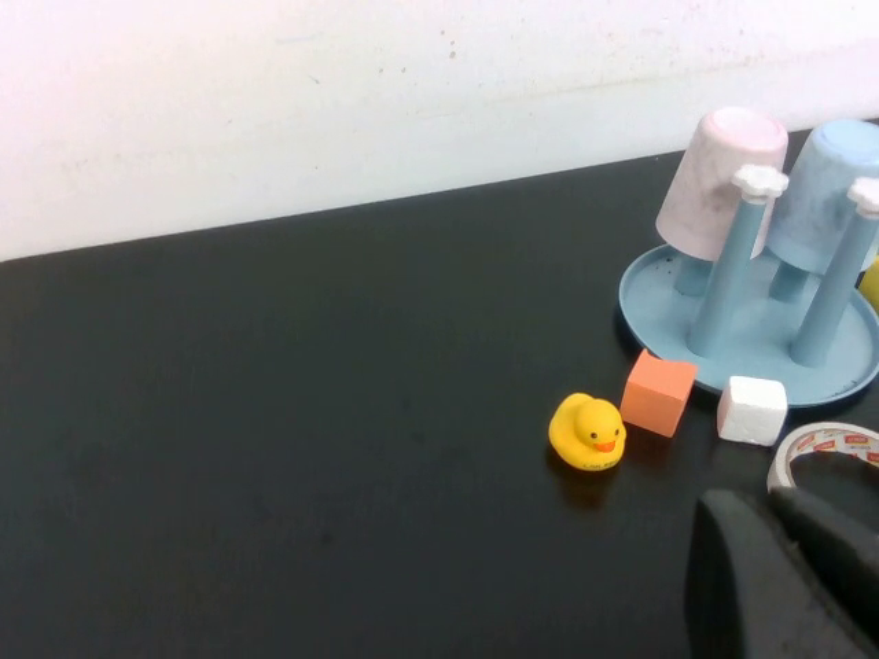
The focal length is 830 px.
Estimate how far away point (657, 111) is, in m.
0.85
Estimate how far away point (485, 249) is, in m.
0.72
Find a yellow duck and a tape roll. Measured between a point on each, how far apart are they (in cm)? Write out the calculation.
Yellow duck: pixel (587, 431), depth ≈ 50.8 cm
Tape roll: pixel (816, 438), depth ≈ 54.8 cm
Difference across the image ≈ 15.5 cm
Depth difference = 54.8 - 50.8 = 4.0 cm
Straight-line distance = √(difference across the image² + depth difference²) = √(15.5² + 4.0²) = 16.0 cm
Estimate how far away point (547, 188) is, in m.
0.81
